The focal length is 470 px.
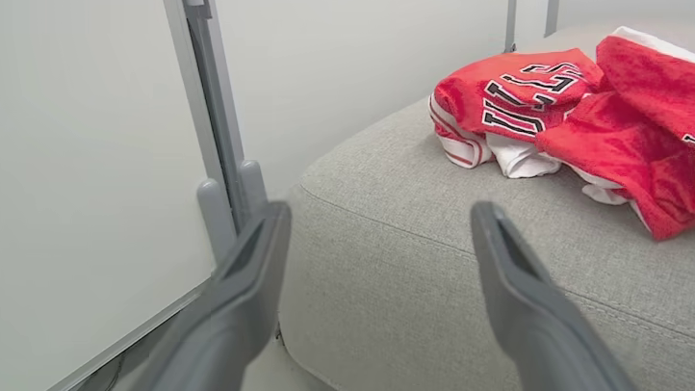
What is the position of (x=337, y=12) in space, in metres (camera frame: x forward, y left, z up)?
(0.848, 0.016, 0.334)

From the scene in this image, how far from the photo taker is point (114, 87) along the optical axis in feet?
1.961

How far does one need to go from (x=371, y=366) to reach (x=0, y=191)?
43.7 centimetres

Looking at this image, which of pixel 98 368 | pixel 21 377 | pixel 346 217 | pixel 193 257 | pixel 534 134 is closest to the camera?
pixel 534 134

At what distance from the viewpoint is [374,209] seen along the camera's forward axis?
0.432 m

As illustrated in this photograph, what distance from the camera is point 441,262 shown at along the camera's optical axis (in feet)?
1.225

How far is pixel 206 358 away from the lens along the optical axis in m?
0.073

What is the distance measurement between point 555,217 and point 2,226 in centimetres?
57.2

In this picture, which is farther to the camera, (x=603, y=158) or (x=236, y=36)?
(x=236, y=36)

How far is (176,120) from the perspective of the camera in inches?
26.55

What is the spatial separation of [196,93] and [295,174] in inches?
9.85

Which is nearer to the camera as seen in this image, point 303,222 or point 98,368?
point 303,222

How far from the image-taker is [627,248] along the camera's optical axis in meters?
0.316

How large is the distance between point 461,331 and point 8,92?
1.687 ft

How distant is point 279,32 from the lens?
2.508ft

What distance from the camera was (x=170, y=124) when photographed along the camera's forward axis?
0.669 meters

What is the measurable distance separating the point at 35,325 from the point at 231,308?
0.645 meters

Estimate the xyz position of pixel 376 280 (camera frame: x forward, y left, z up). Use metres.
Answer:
(0.414, -0.027, -0.074)

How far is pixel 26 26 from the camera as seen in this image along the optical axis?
1.678 ft

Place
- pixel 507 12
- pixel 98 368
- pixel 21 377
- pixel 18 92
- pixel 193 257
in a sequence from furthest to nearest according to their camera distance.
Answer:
pixel 507 12, pixel 193 257, pixel 98 368, pixel 21 377, pixel 18 92

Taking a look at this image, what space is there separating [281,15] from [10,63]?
0.380 metres

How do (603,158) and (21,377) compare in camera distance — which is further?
(21,377)

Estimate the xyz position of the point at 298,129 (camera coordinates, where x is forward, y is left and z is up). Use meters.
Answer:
(0.860, 0.085, 0.120)
